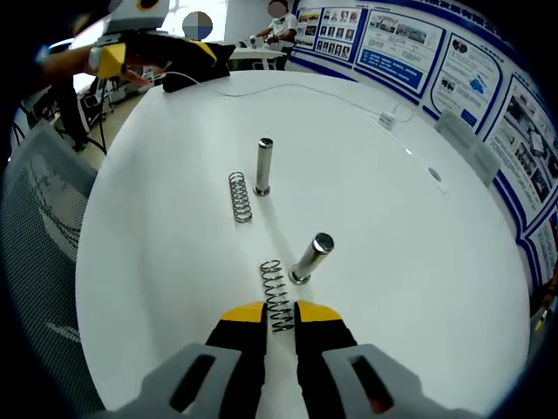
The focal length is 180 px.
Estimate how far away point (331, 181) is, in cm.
20.6
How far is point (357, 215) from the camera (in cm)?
18.1
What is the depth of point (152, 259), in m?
0.12
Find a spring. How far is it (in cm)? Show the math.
Pixel: (280, 309)
Opposite edges: (266, 298), (287, 293)
Size in pixels = sqrt((287 - 266)^2 + (298 - 293)^2) = 22 px
Actual size: about 1.5 cm
Distance from the camera = focal length * actual size / size in pixels = 180 * 1.5 / 22 = 12.3 cm
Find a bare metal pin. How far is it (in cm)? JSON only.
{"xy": [262, 188], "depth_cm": 17.4}
